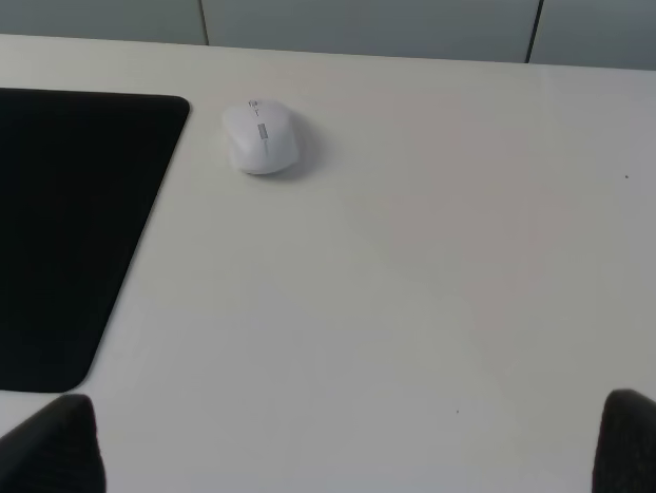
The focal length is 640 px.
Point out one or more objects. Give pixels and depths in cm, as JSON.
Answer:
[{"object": "mouse", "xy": [262, 137], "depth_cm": 52.8}]

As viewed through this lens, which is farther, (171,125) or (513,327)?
(171,125)

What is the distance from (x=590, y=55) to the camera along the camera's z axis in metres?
0.707

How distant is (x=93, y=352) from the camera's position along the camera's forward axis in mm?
426

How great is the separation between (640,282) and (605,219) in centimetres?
6.3

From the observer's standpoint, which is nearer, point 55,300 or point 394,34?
point 55,300

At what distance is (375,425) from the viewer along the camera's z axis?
1.292 ft

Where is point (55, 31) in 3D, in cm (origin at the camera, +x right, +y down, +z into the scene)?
(-32.2, -25.4, 76.7)

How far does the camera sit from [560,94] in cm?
61.1

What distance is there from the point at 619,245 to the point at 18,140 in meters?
0.501

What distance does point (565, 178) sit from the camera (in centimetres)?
53.6

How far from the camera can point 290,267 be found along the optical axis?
0.473 m

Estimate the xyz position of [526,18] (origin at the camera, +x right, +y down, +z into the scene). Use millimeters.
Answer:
(211, -242, 689)

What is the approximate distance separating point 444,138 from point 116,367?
33.2 cm

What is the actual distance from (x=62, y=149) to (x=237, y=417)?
0.300m

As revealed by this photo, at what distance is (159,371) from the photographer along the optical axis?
16.45 inches

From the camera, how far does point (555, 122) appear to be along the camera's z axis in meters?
0.583

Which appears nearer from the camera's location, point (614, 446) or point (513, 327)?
point (614, 446)
